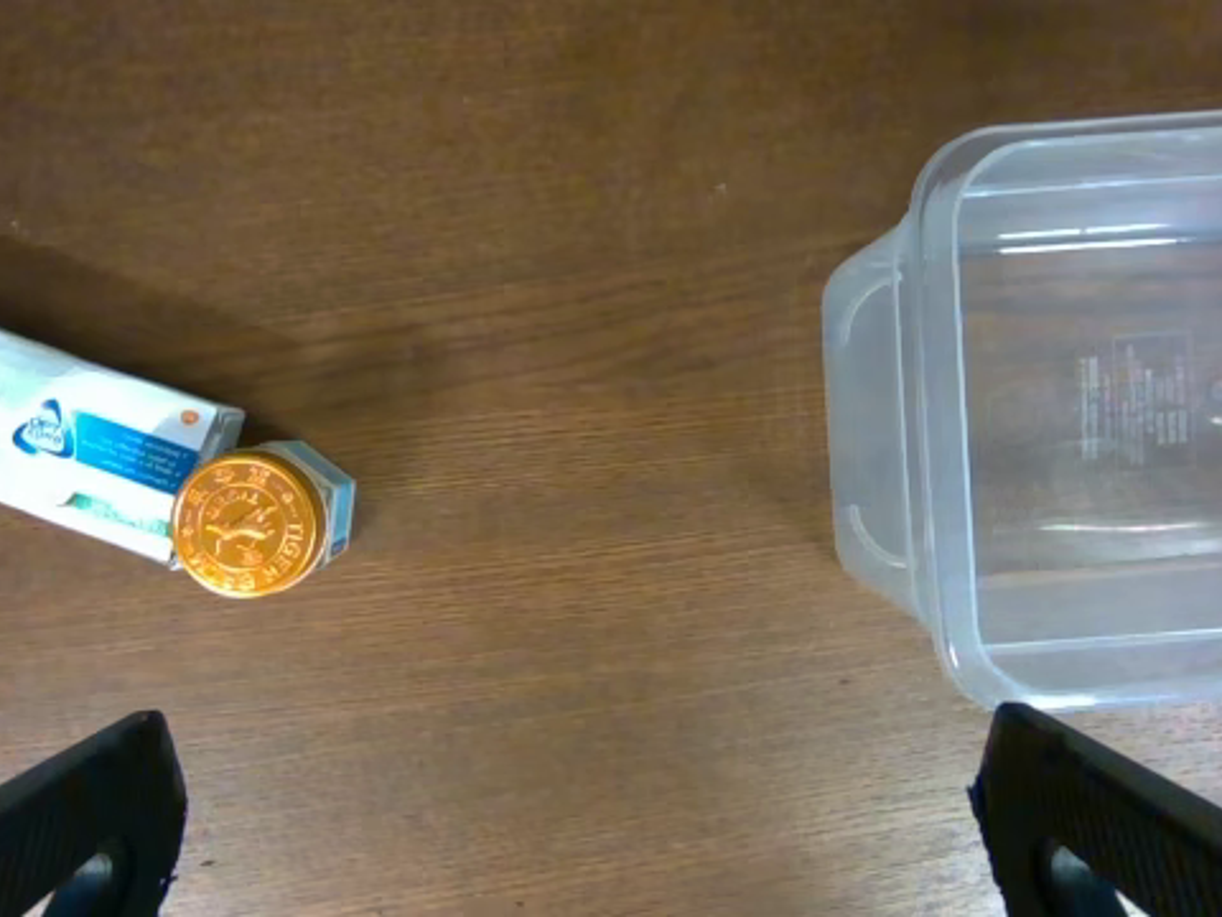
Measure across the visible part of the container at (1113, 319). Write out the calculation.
True size ≈ 13.1 cm
Edge pixels: (1105, 122), (1138, 702)
Size in the image = sqrt((1138 - 1105)^2 + (702 - 122)^2) = 581 px
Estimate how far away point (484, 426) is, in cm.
27.3
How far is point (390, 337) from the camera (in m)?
0.270
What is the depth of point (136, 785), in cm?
8.6
